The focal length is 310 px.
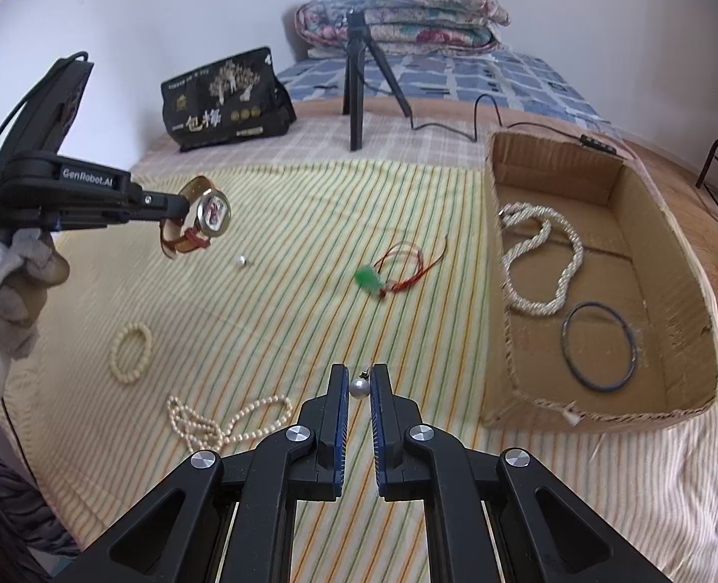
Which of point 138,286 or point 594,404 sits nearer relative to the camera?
point 594,404

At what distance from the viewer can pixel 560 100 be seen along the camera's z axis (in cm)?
54.4

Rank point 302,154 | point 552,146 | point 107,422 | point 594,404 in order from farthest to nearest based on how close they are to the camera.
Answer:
1. point 302,154
2. point 552,146
3. point 107,422
4. point 594,404

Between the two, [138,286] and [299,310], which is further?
[138,286]

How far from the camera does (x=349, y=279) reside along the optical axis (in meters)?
0.237

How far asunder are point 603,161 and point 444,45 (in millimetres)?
892

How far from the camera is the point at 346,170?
32.6 centimetres

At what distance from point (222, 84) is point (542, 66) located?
1.166m

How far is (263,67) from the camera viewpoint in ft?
1.157

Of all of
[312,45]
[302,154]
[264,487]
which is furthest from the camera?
[312,45]

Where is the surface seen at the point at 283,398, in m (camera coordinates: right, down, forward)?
(-0.048, 0.068, 0.185)

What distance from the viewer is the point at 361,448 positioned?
0.162 m

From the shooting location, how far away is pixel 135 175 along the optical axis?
0.428 metres

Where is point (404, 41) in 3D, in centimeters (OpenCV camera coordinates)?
(15.6, -85.8, 79.8)

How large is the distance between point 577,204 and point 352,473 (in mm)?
319

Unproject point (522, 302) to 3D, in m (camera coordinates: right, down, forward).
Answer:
(0.113, 0.007, 0.192)

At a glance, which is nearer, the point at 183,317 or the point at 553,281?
the point at 553,281

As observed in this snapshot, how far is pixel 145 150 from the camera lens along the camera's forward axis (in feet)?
1.648

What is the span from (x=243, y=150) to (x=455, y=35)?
0.871 metres

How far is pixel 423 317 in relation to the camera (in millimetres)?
207

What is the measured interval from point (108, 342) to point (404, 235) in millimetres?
301

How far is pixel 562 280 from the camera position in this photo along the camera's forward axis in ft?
0.654

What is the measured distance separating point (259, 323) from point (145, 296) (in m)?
0.142
